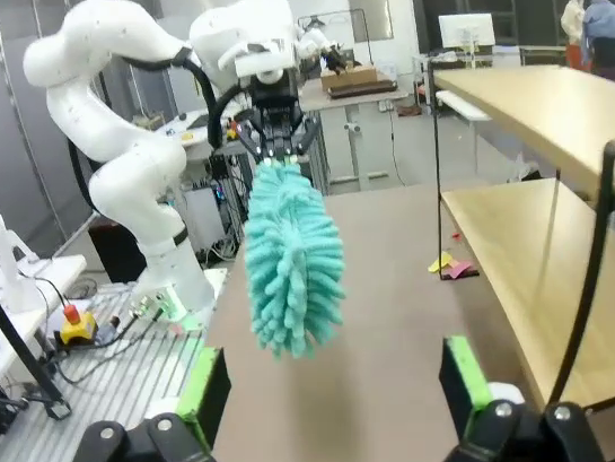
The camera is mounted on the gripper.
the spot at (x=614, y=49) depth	316.3cm.
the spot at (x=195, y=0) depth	478.2cm.
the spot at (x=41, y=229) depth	328.7cm.
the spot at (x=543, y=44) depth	509.7cm.
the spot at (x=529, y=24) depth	499.8cm.
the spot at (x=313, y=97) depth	224.6cm.
